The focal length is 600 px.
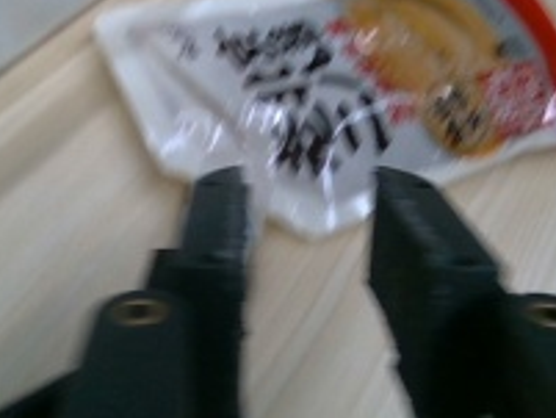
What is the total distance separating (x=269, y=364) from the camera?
0.516 ft

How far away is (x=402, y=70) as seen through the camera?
191 mm

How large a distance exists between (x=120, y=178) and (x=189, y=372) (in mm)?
112

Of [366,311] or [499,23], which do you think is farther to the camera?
[499,23]

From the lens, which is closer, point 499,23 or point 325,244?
point 325,244

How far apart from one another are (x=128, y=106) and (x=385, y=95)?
0.261ft

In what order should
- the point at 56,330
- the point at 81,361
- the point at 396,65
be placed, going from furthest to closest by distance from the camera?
the point at 396,65 > the point at 56,330 > the point at 81,361

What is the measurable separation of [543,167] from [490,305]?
151mm

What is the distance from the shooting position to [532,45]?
21.3 cm

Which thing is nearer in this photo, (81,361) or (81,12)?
(81,361)

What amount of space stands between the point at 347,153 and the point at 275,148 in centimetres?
2.2

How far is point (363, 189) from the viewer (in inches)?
7.05

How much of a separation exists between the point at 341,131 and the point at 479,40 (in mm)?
67

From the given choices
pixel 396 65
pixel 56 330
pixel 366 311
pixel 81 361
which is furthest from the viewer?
pixel 396 65

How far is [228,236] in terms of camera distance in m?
0.087

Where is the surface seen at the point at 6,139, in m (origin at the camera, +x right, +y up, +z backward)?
(-0.078, 0.020, -0.169)

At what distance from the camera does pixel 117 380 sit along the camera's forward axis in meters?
0.061

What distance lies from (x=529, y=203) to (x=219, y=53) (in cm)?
11.2

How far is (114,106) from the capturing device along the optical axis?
182 mm

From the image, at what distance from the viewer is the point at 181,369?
2.48 inches

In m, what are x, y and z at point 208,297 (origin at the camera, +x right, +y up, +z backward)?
(-0.009, -0.011, -0.078)

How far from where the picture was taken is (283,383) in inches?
6.14

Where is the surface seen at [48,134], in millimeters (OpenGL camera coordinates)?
(-67, 22, -172)
